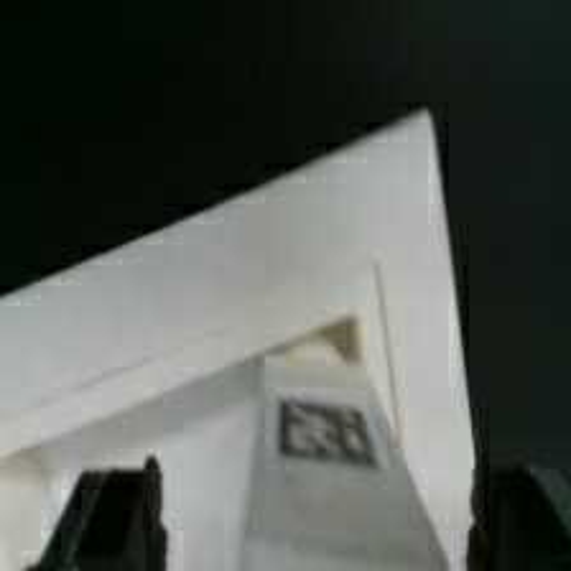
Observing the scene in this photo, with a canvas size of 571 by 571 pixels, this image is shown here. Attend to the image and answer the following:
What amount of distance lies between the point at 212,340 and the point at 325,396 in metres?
0.037

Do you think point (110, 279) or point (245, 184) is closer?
point (110, 279)

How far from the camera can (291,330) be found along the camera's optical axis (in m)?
0.118

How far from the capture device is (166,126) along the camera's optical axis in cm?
14.5

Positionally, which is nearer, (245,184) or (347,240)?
(347,240)

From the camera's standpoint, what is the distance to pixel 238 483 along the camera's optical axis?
14.8 cm

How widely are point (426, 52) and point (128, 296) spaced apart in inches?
4.30

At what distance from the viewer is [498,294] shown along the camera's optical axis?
0.146 meters

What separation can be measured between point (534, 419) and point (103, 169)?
16.5 centimetres

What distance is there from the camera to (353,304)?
0.385 feet

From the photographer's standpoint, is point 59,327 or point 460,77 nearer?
point 59,327

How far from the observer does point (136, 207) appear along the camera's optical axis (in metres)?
0.146

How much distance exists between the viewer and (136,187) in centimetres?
14.6

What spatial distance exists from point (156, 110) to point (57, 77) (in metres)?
0.036

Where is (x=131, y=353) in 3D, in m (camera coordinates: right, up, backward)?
(-0.047, -0.012, -0.120)

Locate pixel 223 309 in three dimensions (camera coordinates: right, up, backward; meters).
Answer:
(-0.020, -0.005, -0.118)

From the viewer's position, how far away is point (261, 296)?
0.388 ft

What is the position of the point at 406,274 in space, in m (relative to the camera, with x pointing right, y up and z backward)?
(0.034, 0.001, -0.117)

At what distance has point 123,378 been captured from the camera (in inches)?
4.76

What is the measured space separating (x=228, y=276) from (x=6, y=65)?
3.85 inches
